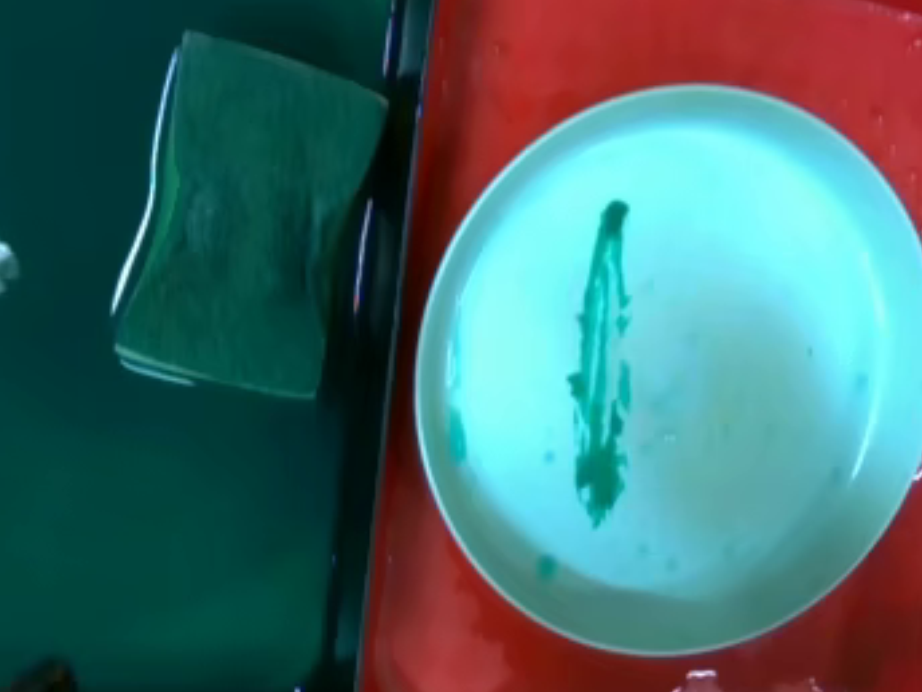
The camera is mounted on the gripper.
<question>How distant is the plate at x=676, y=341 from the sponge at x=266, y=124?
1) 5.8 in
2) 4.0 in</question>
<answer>1) 5.8 in</answer>
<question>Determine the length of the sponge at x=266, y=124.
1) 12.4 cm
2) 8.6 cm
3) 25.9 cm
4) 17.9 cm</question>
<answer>2) 8.6 cm</answer>
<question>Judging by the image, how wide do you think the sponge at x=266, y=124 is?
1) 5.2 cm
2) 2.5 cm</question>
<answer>1) 5.2 cm</answer>
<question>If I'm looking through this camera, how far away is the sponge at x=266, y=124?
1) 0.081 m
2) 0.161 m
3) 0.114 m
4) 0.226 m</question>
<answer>4) 0.226 m</answer>
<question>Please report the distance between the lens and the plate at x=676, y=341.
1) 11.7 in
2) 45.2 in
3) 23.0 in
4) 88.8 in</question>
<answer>1) 11.7 in</answer>
